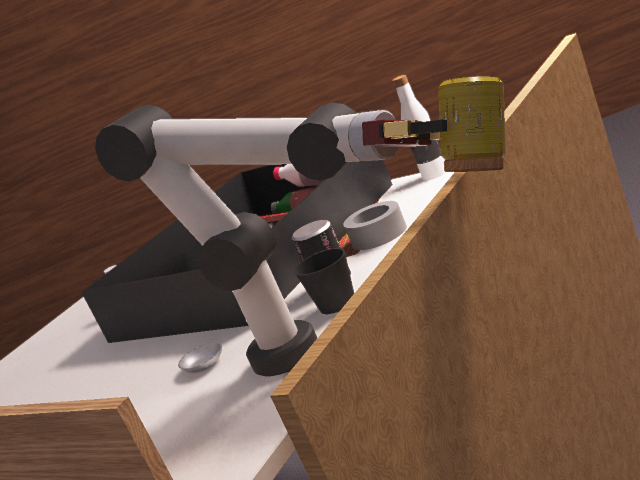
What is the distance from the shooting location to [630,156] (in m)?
3.573

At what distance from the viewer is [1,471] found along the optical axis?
104.9 cm

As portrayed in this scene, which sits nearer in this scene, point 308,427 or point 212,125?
point 308,427

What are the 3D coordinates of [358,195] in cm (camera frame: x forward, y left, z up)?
(182.1, -8.2, 9.5)

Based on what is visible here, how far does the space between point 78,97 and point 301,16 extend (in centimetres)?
112.7

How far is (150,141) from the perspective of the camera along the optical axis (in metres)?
1.201

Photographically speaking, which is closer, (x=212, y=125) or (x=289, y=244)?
(x=212, y=125)

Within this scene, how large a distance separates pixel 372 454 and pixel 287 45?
3.374m

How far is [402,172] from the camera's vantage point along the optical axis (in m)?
4.230

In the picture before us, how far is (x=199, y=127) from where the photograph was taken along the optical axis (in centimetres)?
120.9

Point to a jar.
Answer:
(472,124)

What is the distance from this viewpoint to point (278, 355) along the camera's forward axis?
4.144 ft

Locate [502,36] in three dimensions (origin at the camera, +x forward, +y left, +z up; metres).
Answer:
(4.044, -0.867, 0.967)

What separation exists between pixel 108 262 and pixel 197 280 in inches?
115.30

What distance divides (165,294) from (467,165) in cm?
74.2

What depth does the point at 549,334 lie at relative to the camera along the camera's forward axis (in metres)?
1.290

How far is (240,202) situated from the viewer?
2.113 metres

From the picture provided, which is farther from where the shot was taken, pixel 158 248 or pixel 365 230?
pixel 158 248
